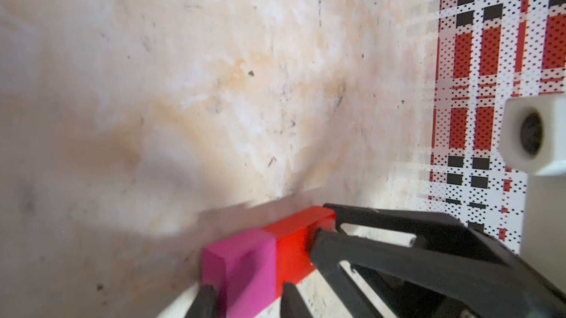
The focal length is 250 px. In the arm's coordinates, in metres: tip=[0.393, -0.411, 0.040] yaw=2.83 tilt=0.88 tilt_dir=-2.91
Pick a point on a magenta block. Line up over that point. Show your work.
Magenta block: pixel (241, 266)
Spot straight below the gripper: (235, 290)
Error right in the image ≈ 0.003 m
Error up in the image ≈ 0.007 m
Image right, in the arm's axes = (cos(yaw), sin(yaw)) = (cos(2.83), sin(2.83)) = (-0.952, 0.307)
Image up, in the arm's axes = (-sin(yaw), cos(yaw)) = (-0.307, -0.952)
Move = error right * image right + error up * image up = 0.003 * (-0.952, 0.307) + 0.007 * (-0.307, -0.952) = (-0.005, -0.006) m
Target = tip + move = (0.393, -0.411) + (-0.005, -0.006) = (0.388, -0.417) m
Length of the move = sqrt((-0.005)^2 + (-0.006)^2) = 0.008 m
Lined up before moving (within 0.02 m)? 0.008 < 0.02, so yes
